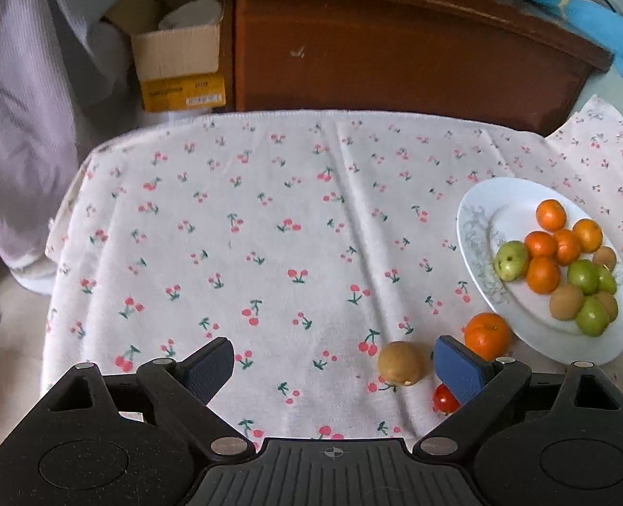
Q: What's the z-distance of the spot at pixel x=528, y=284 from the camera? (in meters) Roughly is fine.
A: About 0.24 meters.
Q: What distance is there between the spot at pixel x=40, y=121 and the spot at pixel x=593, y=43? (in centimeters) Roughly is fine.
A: Somewhere around 69 centimeters.
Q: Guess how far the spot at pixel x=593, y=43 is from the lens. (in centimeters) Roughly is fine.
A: Roughly 27 centimeters.
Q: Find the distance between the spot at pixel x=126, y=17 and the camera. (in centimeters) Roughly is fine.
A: About 39 centimeters.
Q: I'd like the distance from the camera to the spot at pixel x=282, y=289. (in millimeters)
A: About 237 millimeters.
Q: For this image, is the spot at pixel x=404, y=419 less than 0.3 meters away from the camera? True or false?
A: True.
